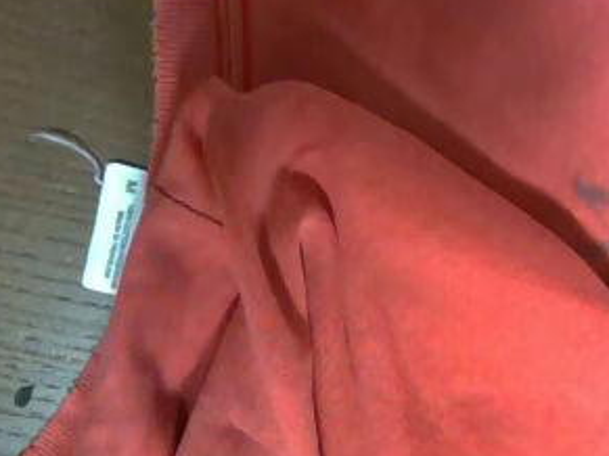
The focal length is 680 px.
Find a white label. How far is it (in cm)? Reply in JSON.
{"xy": [126, 178], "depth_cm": 16.6}
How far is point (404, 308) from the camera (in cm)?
16.6
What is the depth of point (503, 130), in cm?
17.2
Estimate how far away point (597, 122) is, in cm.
17.3
